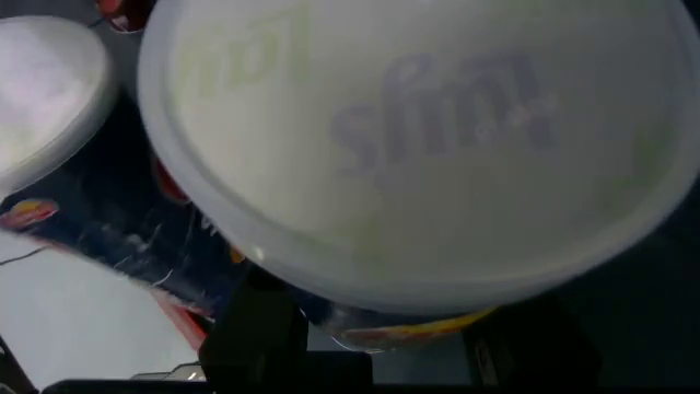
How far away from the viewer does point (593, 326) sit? 25.2 cm
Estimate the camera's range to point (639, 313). 25.5 cm
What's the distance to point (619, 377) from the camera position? 23.6 cm
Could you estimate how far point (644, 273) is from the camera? 26.8 cm
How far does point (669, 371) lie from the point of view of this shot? 23.8 cm
